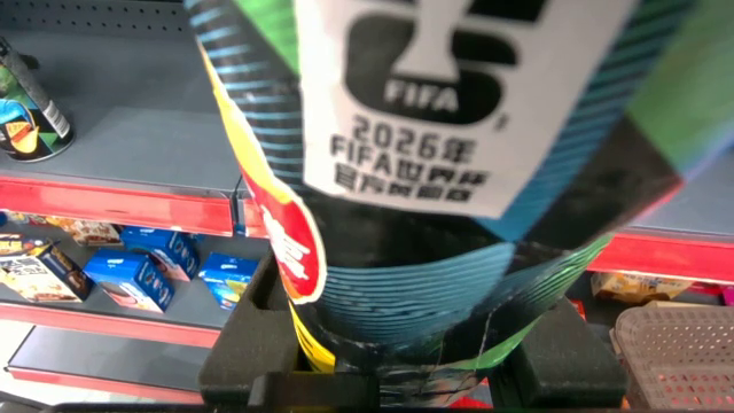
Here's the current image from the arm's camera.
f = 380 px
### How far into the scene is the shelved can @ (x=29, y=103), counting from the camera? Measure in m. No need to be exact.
0.38 m, roughly.

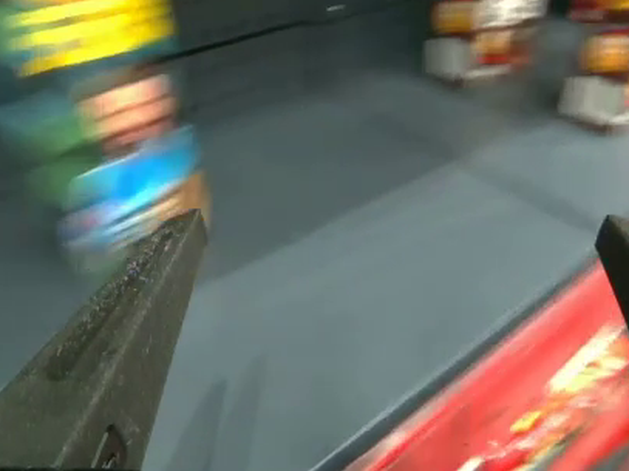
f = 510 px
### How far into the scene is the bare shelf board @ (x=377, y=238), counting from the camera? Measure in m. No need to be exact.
0.28 m, roughly.

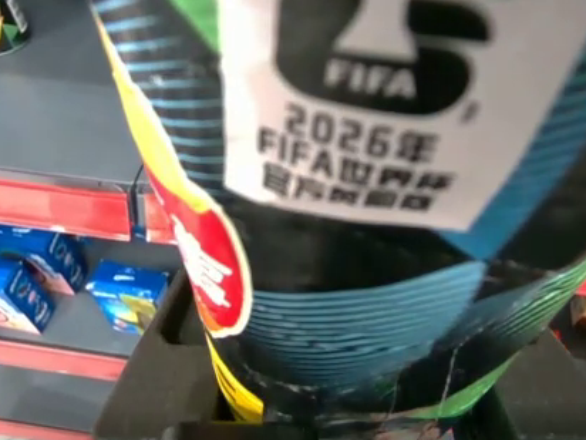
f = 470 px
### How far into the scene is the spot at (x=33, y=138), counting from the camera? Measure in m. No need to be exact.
0.42 m, roughly.

